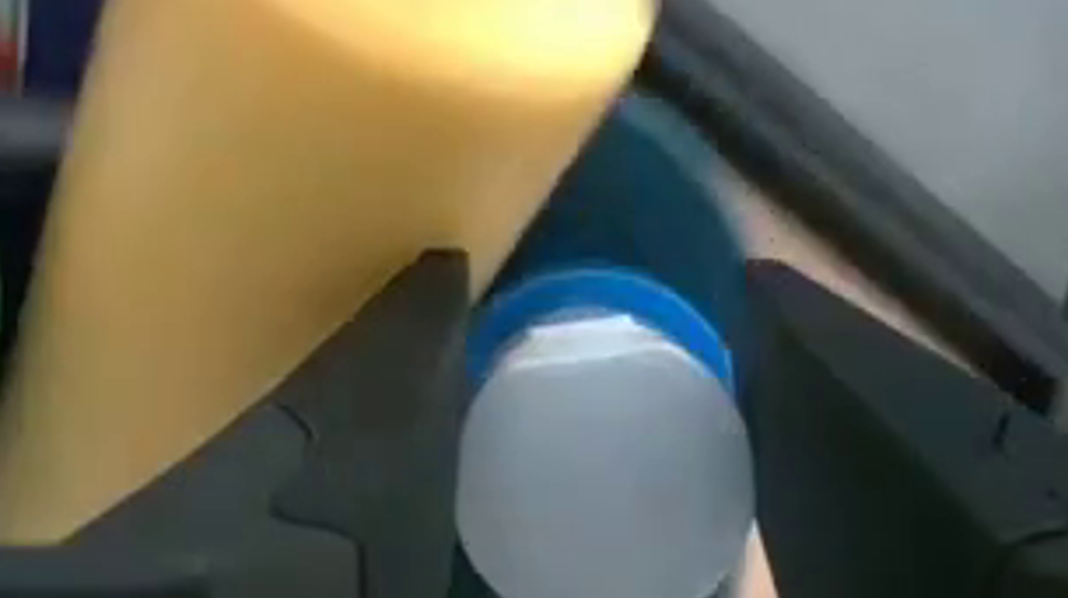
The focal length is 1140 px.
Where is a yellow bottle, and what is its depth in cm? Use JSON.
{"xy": [376, 15], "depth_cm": 9.1}
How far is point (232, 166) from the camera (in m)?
0.098
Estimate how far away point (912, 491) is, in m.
0.068
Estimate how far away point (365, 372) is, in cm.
7.6
